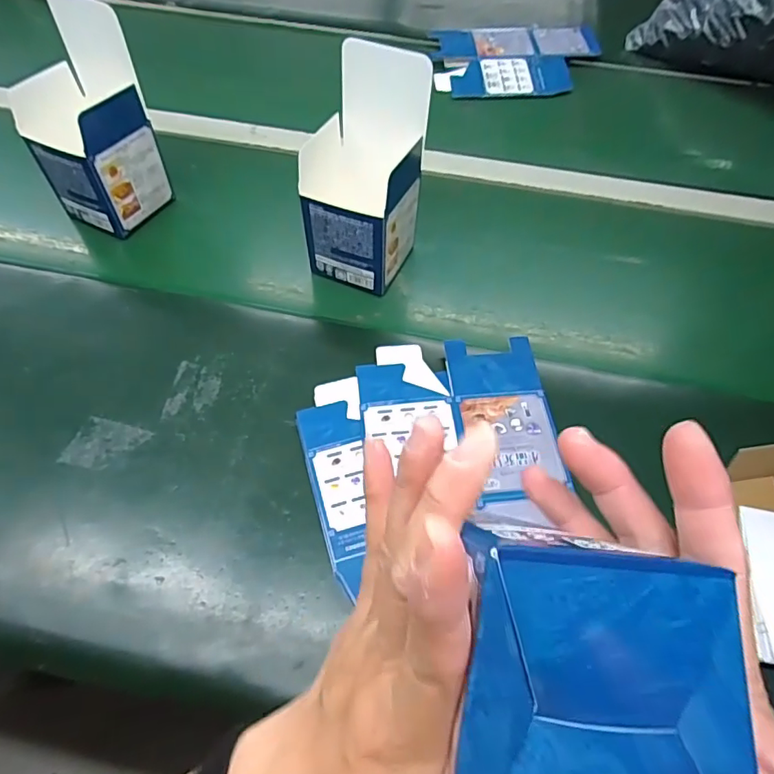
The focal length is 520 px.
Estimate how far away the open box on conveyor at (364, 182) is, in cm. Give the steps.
Edge pixels: (374, 42), (346, 284)
Physical size ≈ 22.1 cm
Size in the image = sqrt((374 - 346)^2 + (284 - 42)^2) = 244 px
Distance from the camera = focal length * physical size / size in the image = 520 * 22.1 / 244 = 47.1 cm
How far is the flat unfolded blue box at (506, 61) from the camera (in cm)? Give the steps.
Edge pixels: (432, 58), (600, 53)
Physical size ≈ 23.8 cm
Size in the image = sqrt((600 - 432)^2 + (58 - 53)^2) = 168 px
Distance from the camera = focal length * physical size / size in the image = 520 * 23.8 / 168 = 73.7 cm
